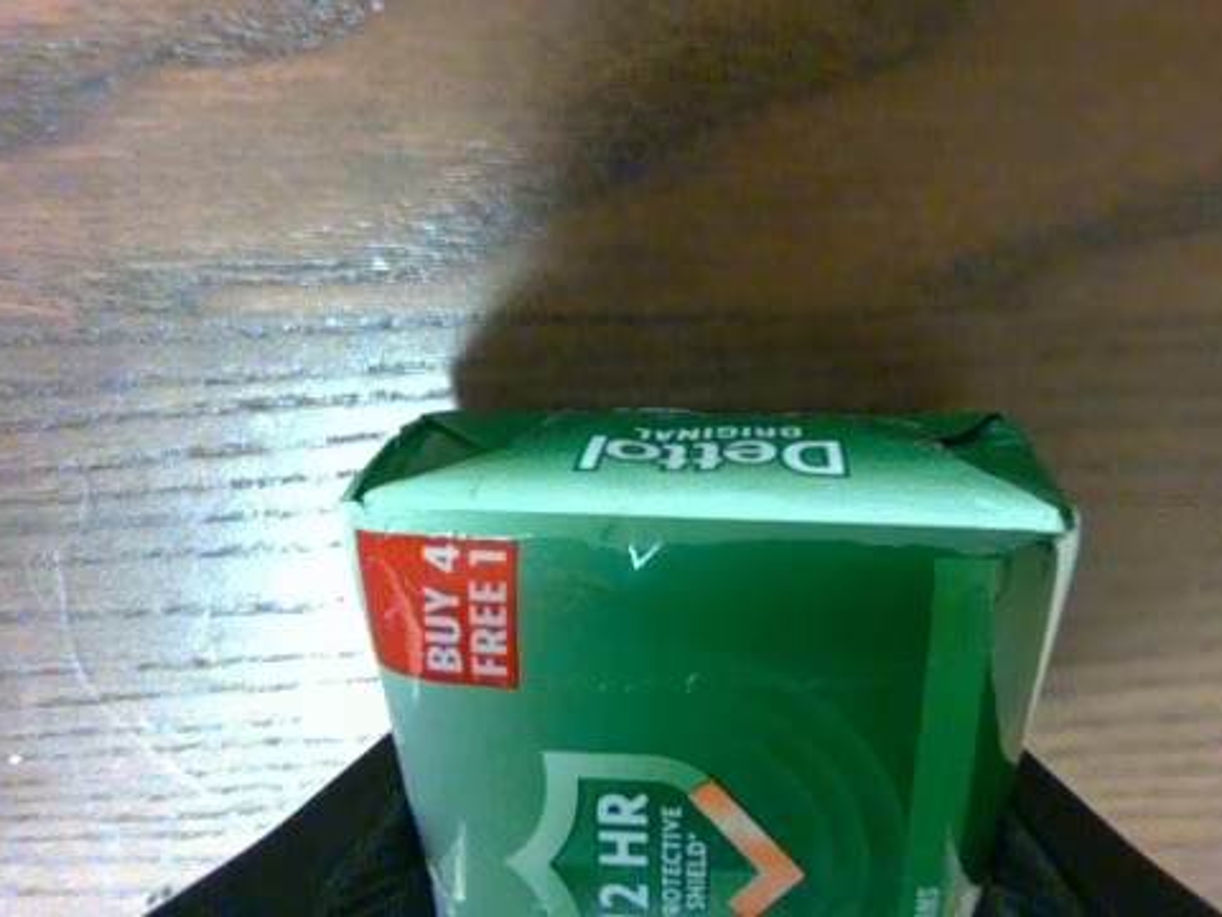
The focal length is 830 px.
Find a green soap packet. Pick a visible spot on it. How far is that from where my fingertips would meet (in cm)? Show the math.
Where the fingertips would meet: at (700, 758), depth ≈ 9.5 cm
Green soap packet: at (714, 610), depth ≈ 5.9 cm
Forward = object depth - fingertip depth = 5.9 - 9.5 = -3.6 cm
Right of the fingertips ≈ 0.1 cm
Down from the fingertips ≈ -2.4 cm
Total distance = sqrt(forward^2 + right^2 + down^2) = sqrt((-3.6)^2 + 0.1^2 + (-2.4)^2) = 4.3 cm
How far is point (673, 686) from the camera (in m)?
0.06
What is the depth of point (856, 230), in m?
0.07
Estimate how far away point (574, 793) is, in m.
0.07
